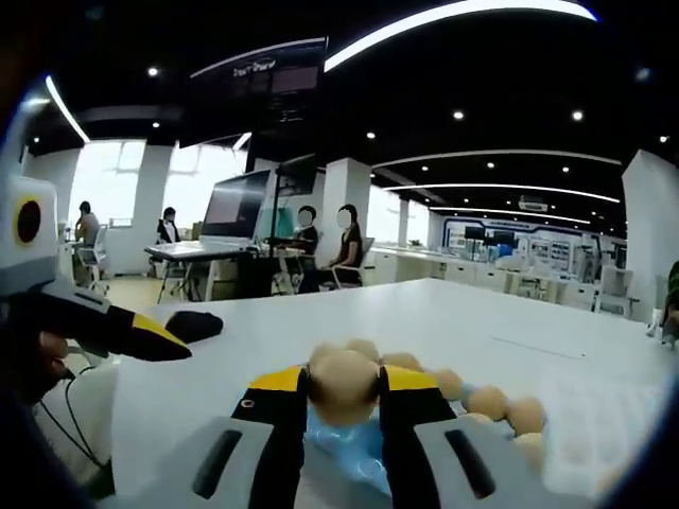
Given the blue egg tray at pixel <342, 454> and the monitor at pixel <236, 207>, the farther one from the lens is the monitor.
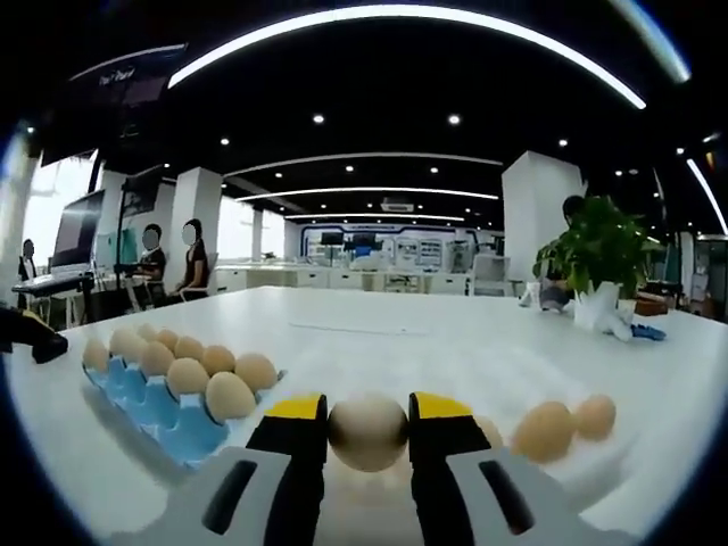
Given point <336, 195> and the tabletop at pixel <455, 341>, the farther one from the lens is point <336, 195>.
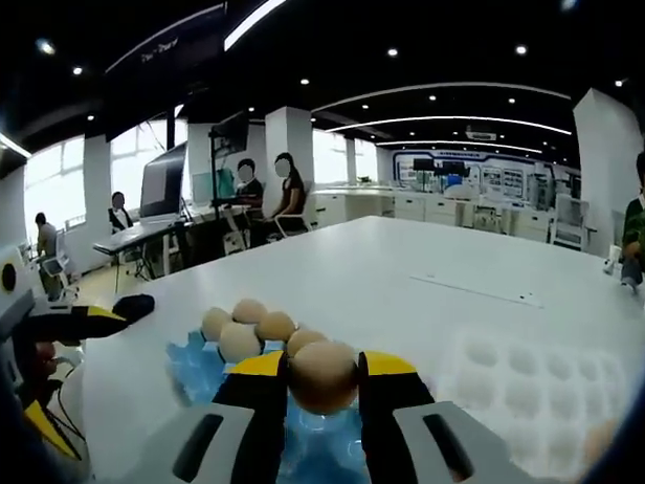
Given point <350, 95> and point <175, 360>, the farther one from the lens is point <350, 95>.
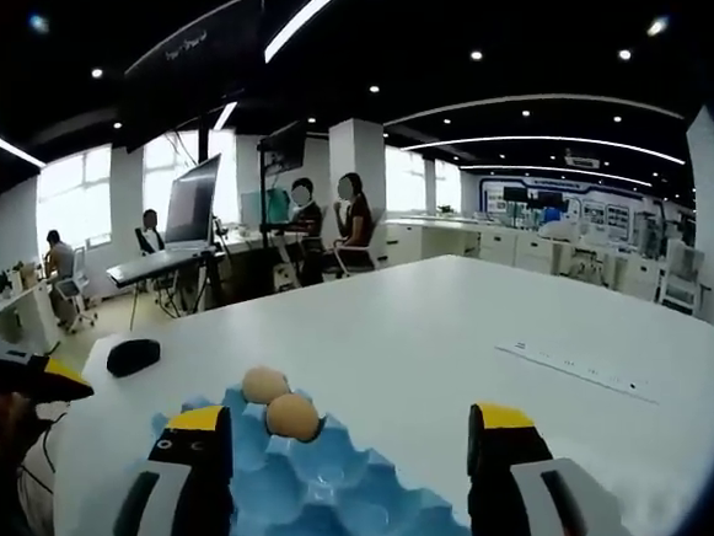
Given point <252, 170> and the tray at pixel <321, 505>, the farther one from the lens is point <252, 170>.
